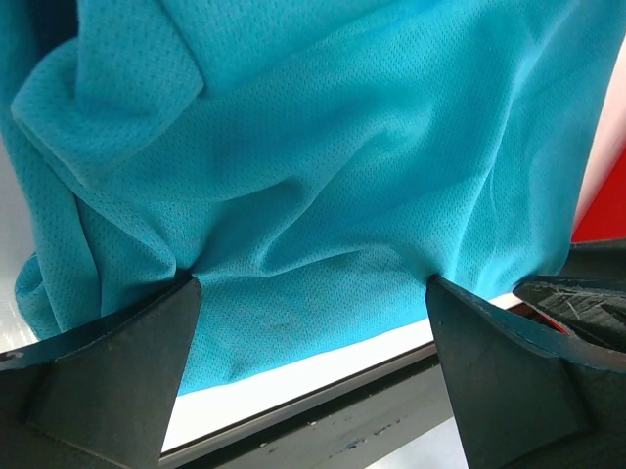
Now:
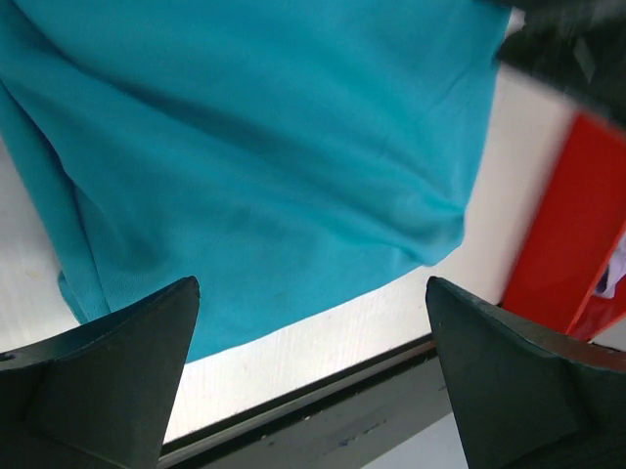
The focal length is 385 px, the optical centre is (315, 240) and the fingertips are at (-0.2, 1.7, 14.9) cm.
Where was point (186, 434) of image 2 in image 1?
[176, 446]
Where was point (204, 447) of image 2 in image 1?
[196, 454]
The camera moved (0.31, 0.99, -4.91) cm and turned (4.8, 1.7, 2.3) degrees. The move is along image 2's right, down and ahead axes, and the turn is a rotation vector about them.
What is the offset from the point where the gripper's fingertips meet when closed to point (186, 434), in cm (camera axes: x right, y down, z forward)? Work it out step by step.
Same point in image 1: (176, 446)
Lens distortion: small
Corrected for the turn = (176, 446) rotated by (-4.8, -1.7, -2.3) degrees = (165, 498)
Shift in y = 498 - 434 = 64 px
Pixels from centre = 498 - 240 = 258 px
Depth = (focal length * move down - pixels from centre * move ahead) / shift = (385 * 0.99 - 258 * (-4.91)) / 64 = (381.15 - (-1266.78)) / 64 = 1647.93 / 64 = 25.7 cm
Right of the camera ≈ -8.8 cm
Down from the camera ≈ 13.0 cm
From the fingertips = (right, down, depth) - fingertips = (-8.8, 13.0, 25.7) - (-0.2, 1.7, 14.9) = (-8.6, 11.3, 10.8) cm
Between the fingers? no
